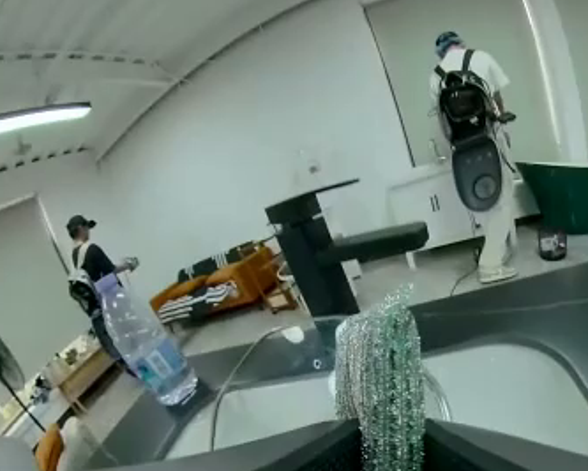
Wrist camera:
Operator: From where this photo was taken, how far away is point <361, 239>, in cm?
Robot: The depth is 24.9 centimeters.
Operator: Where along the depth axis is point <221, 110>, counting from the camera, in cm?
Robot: That's 302.5 centimeters.
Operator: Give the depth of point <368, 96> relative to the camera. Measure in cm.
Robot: 242.5 centimeters.
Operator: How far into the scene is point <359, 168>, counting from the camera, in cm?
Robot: Somewhere near 261.9 centimeters.
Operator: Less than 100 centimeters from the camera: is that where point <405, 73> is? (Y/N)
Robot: N
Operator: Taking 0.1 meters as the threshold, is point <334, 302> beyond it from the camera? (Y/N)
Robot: Y
